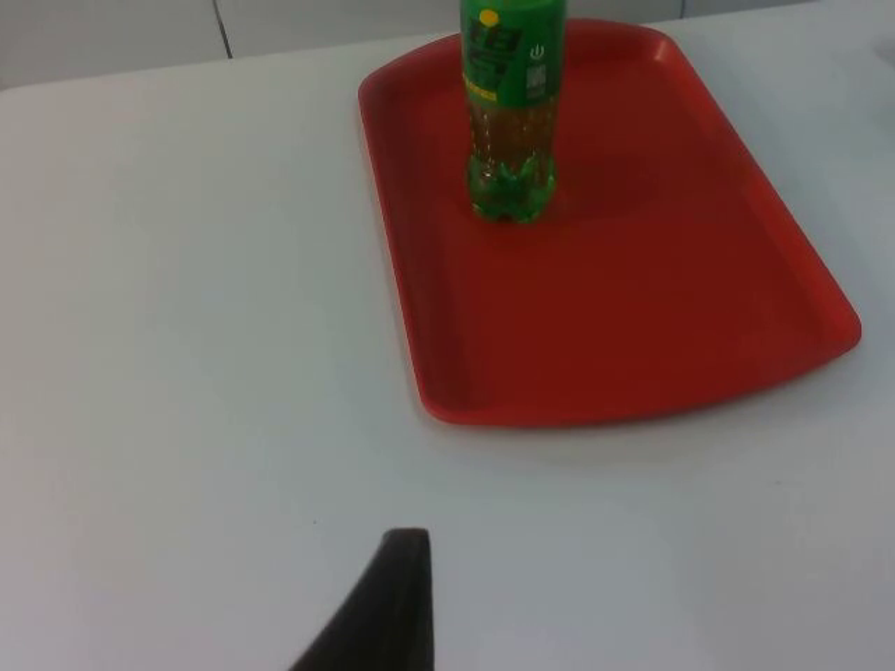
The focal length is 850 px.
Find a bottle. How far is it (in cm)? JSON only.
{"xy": [511, 35], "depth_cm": 46.4}
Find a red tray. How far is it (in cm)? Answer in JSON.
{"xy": [666, 290], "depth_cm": 53.1}
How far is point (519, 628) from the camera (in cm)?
40.2
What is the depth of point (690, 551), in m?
0.42
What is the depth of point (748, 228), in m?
0.56
